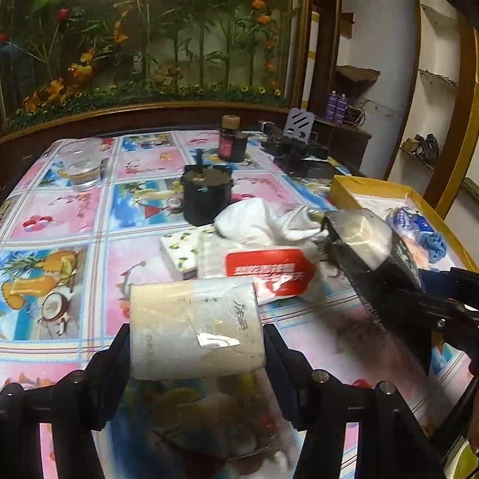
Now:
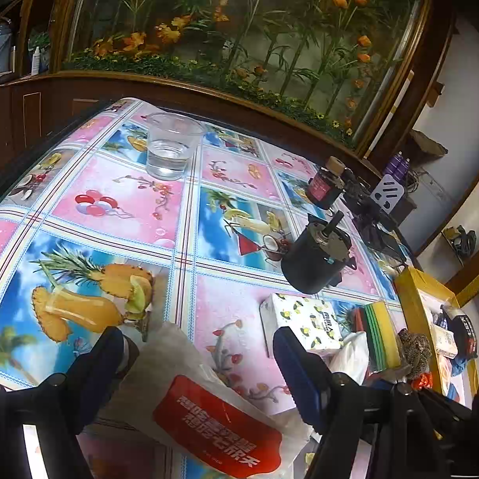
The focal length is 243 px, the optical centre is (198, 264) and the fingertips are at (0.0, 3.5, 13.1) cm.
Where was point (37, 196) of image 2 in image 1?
out of view
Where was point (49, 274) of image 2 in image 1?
[11, 273]
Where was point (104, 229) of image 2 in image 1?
[44, 236]
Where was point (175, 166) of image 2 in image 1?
[91, 178]
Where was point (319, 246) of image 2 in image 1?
[194, 183]
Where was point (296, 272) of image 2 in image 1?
[192, 214]
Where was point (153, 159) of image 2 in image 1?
[73, 180]
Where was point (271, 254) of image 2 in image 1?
[174, 210]
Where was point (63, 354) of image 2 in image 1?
[21, 315]
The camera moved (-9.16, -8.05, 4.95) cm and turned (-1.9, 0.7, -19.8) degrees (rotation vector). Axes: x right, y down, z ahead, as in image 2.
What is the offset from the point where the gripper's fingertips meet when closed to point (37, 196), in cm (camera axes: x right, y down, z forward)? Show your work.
Same point in image 1: out of view, so can't triangulate
Depth ≈ 20.6 cm
Right of the camera ≈ -16.9 cm
Down from the camera ≈ -7.1 cm
Offset = (right, down, depth) − fingertips = (-16.9, -7.1, 20.6) − (0.0, 3.5, 13.1) = (-16.9, -10.6, 7.5) cm
Between the fingers? no
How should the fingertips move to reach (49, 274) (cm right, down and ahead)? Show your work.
Same point in image 1: (11, 273)
Lens distortion: too large to triangulate
Depth ≈ 16.9 cm
Right of the camera ≈ -12.0 cm
Down from the camera ≈ 0.8 cm
Offset = (right, down, depth) − fingertips = (-12.0, 0.8, 16.9) − (0.0, 3.5, 13.1) = (-12.0, -2.7, 3.8) cm
Between the fingers? no
